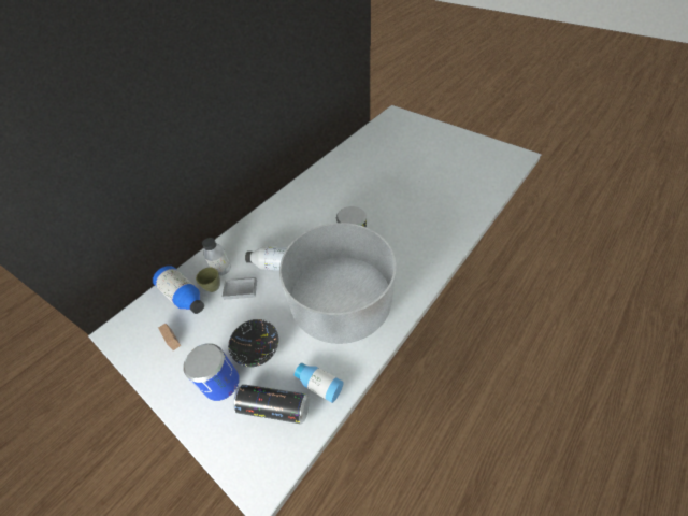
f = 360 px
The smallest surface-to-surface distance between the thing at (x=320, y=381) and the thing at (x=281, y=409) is 0.5 in.
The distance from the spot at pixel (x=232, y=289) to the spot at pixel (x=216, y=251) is 4.0 in.
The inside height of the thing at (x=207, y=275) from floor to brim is 1.5 in.
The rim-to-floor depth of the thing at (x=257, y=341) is 1.6 in.
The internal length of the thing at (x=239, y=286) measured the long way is 2.7 in.
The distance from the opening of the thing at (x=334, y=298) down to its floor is 4.7 in.
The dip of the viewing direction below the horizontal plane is 50 degrees.
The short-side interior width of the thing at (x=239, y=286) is 1.7 in.
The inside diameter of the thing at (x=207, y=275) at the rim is 1.9 in.
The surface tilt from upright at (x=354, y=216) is 90 degrees.
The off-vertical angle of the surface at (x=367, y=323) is 1 degree.
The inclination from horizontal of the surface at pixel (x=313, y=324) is 89 degrees.
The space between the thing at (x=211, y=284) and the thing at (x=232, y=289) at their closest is 0.4 in.
